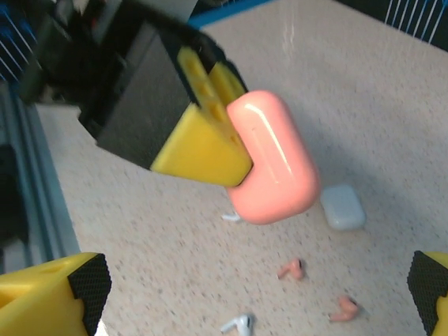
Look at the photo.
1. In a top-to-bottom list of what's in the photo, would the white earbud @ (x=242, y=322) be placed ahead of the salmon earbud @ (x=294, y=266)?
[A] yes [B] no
B
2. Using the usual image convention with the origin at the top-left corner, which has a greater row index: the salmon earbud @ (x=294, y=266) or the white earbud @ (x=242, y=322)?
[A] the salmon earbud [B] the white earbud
B
